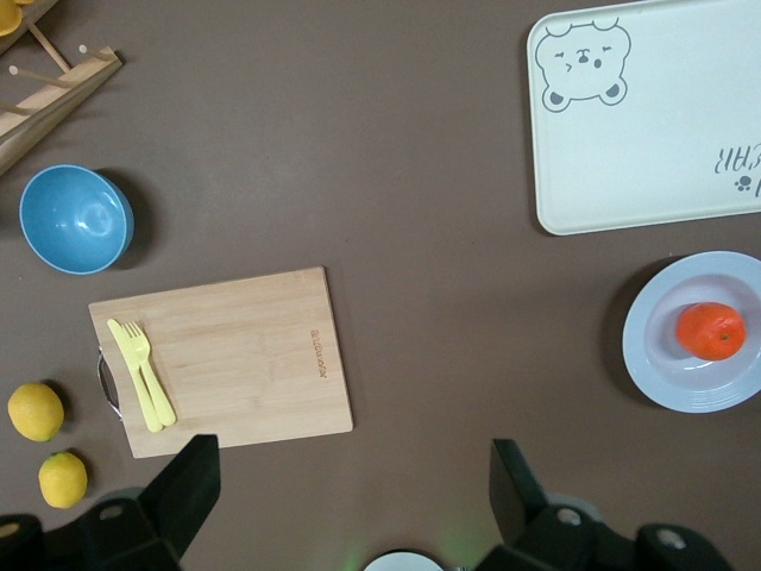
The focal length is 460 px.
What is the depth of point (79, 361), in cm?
65.9
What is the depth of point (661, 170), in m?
0.588
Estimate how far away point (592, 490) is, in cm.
68.3
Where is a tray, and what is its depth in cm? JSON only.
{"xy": [646, 88], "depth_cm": 56.9}
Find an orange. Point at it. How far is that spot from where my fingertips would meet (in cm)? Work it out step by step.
Where the fingertips would meet: at (355, 464), depth ≈ 16.4 cm
Orange: at (709, 327), depth ≈ 57.7 cm
Ahead = object depth - fingertip depth = 57.7 - 16.4 = 41.3 cm
Right of the fingertips ≈ 42.1 cm
Down from the fingertips ≈ -1.5 cm
Straight-line distance = √(ahead² + right² + down²) = √(41.3² + 42.1² + (-1.5)²) = 59.0 cm
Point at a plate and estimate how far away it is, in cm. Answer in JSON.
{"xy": [685, 383], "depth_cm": 63.2}
